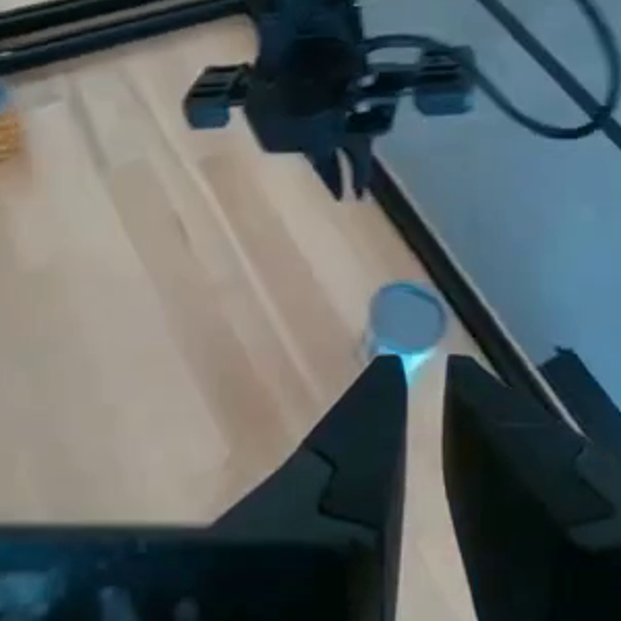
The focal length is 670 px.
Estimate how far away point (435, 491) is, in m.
0.555
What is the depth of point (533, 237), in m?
1.799
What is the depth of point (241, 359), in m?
0.591
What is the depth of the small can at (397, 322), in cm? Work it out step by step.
Physical size ~ 6.1 cm
Endpoints: (371, 308), (439, 345)
Size in pixels = sqrt((439 - 371)**2 + (345 - 308)**2) = 77 px
Depth = focal length * physical size / size in pixels = 670 * 6.1 / 77 = 53.1 cm
